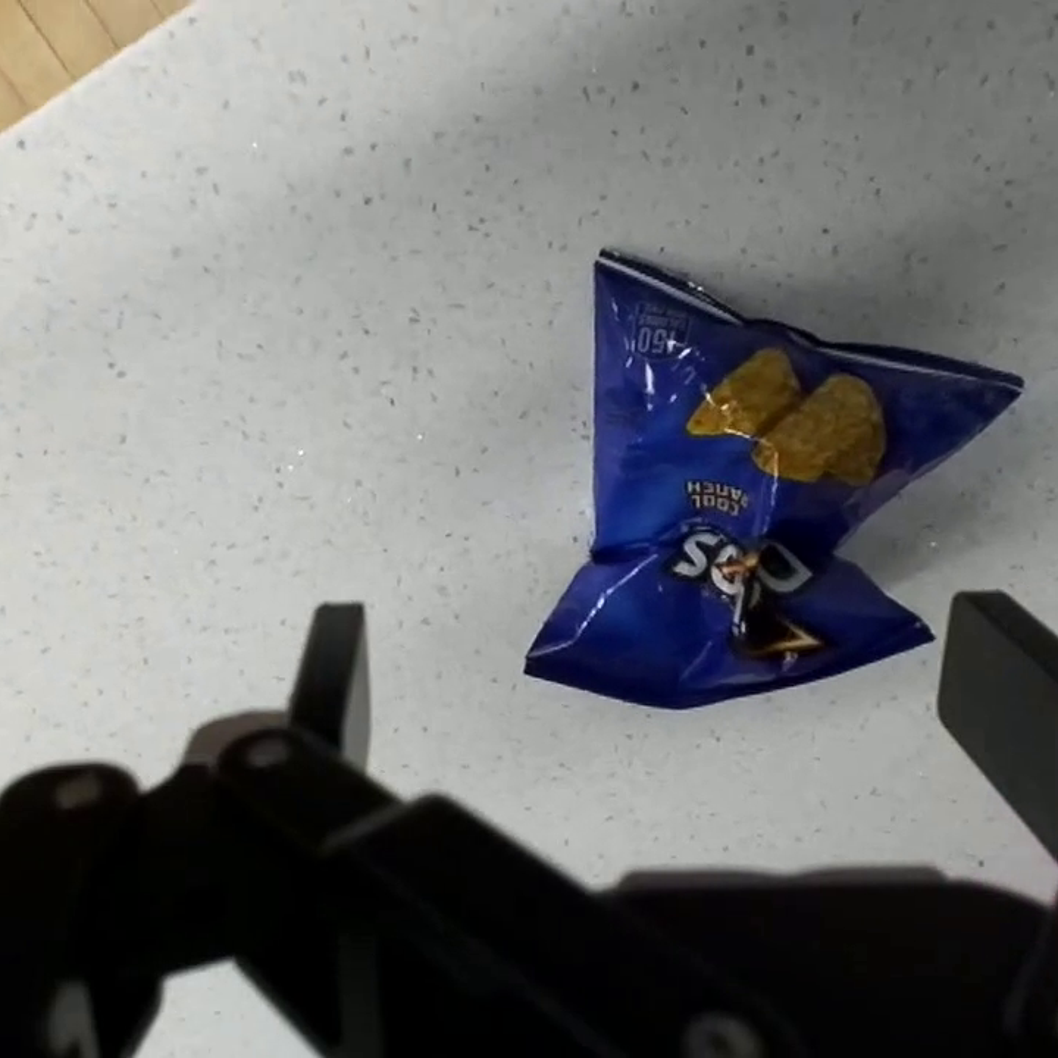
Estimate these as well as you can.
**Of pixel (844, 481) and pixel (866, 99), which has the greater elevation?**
pixel (844, 481)

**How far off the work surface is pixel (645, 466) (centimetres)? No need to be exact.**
4 cm

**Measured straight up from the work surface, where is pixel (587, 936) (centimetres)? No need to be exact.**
29 cm

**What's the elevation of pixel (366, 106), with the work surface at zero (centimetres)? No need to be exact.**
0 cm

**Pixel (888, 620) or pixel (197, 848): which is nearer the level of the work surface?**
pixel (888, 620)

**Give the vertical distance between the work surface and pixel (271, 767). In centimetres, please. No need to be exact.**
26 cm

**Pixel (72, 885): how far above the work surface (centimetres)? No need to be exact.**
27 cm

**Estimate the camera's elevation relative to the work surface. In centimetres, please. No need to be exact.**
34 cm

